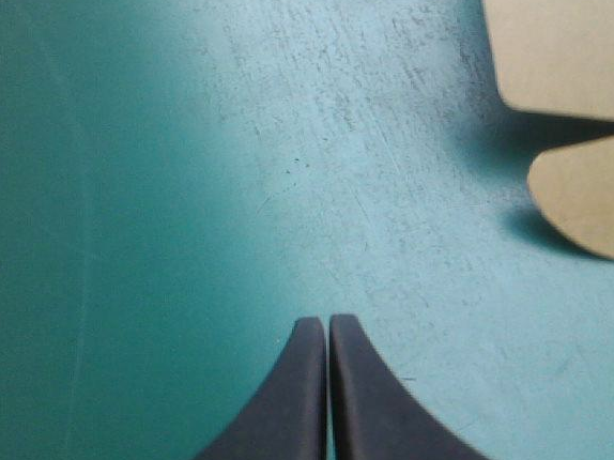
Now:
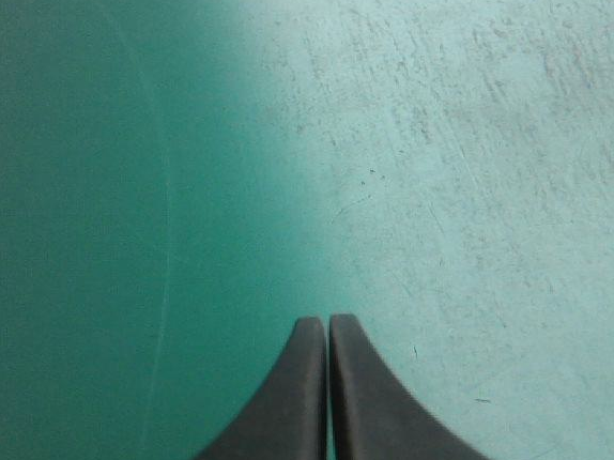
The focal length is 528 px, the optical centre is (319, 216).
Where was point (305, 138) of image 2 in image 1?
[228, 128]
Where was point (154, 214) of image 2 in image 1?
[69, 212]
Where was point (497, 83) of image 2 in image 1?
[416, 71]
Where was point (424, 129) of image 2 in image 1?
[346, 117]
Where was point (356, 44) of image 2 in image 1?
[277, 32]
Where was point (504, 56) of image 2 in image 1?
[422, 43]
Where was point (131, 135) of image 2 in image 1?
[41, 129]
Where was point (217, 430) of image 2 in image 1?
[143, 431]
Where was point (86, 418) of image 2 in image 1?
[1, 430]
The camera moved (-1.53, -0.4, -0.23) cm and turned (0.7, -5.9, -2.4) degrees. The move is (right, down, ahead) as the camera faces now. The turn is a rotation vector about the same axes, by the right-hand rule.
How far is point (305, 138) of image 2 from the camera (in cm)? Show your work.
Match in image 1: (228, 128)
Lens distortion: small
Without the rotation = (228, 128) rotated by (-0.7, 5.9, 2.4) degrees = (287, 133)
Parallax in x = 287 - 305 = -18 px
Pixels from centre = 287 - 319 = -32 px
Depth = (focal length * move right - pixels from centre * move ahead) / parallax = (528 * (-1.53) - (-32) * (-0.23)) / (-18) = (-807.84 - 7.36) / (-18) = -815.2 / (-18) = 45.3 cm
